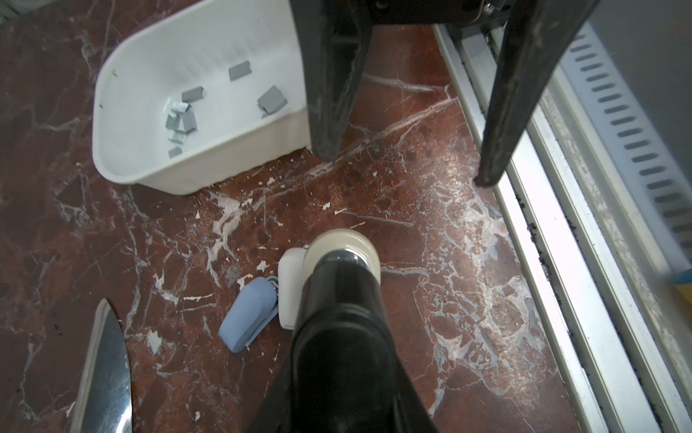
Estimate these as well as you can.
Please tell me the depth of the spot at (361, 186) as seen from the camera. -> about 236 millimetres
The spot at (212, 310): more than 140 millimetres from the lens or not? -> yes
Report the point-to-point distance between the spot at (85, 419) and the spot at (66, 69). -> about 457 millimetres
Could you figure out which of the spot at (584, 191) and the spot at (66, 69) is farther away? -> the spot at (66, 69)
